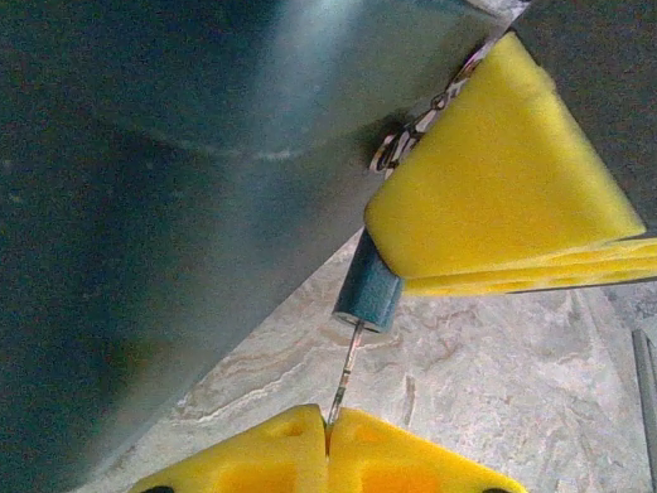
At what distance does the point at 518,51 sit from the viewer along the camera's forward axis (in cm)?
6.2

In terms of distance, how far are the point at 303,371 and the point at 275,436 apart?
0.088m

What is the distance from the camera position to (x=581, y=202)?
63mm

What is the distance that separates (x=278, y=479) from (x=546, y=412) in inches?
10.43

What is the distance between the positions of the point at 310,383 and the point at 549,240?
11.3 cm

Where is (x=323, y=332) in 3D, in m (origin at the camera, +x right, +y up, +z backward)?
(-0.002, -0.032, -0.183)

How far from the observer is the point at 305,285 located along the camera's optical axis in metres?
0.190

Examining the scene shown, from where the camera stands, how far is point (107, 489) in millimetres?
104

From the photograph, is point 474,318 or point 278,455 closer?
point 278,455

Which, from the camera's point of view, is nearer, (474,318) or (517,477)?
(517,477)

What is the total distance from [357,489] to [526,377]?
0.262m

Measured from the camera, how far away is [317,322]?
0.600 ft

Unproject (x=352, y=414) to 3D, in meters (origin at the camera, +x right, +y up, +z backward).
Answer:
(0.004, -0.029, -0.086)

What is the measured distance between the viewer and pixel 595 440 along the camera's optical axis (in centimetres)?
32.1

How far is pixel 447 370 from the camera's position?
232 millimetres

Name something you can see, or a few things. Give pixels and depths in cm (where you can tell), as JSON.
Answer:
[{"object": "thin pale key", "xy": [346, 358]}, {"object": "small dark-blue padlock", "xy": [367, 293], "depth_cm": 8.7}, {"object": "metal ring", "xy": [396, 148]}]

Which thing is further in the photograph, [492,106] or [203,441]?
[203,441]

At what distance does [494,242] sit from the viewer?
7.4cm
